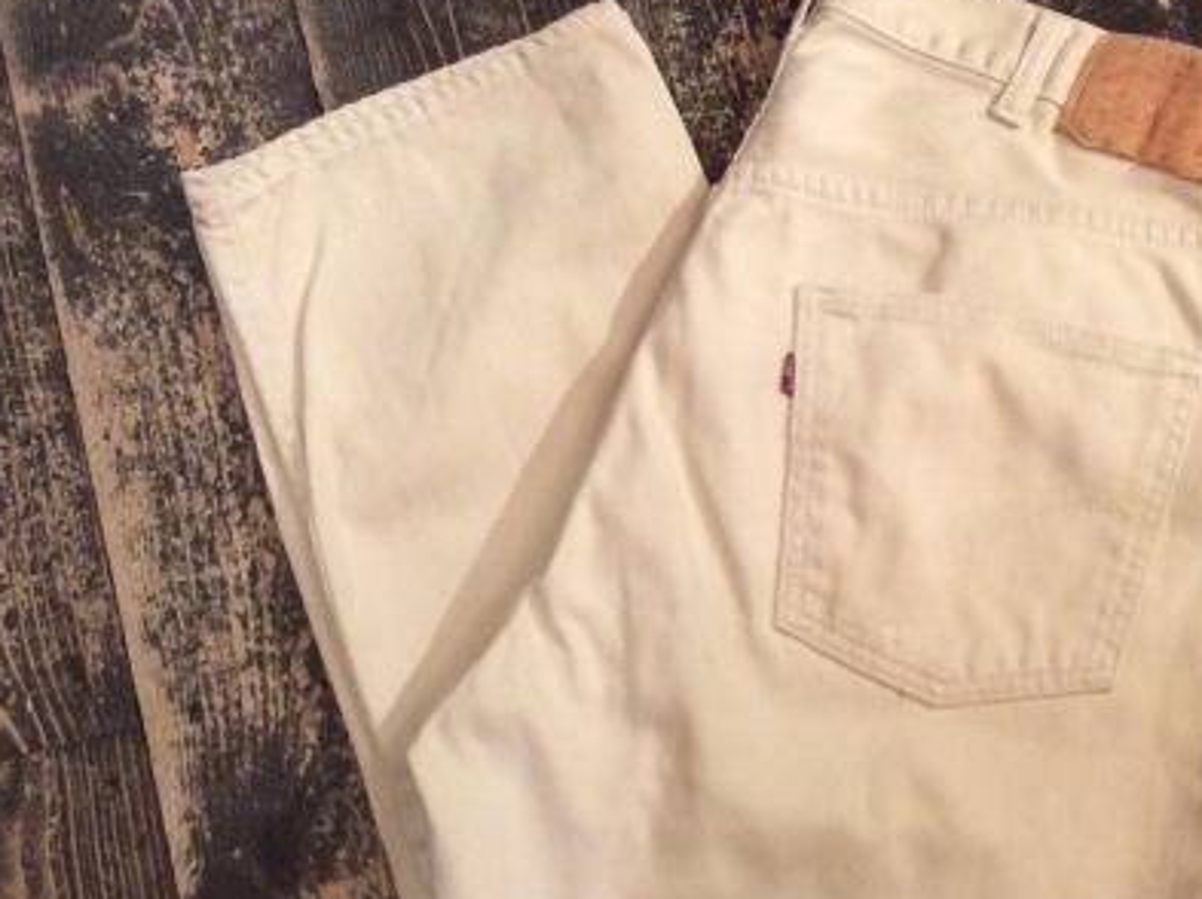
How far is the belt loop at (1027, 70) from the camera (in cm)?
86.3
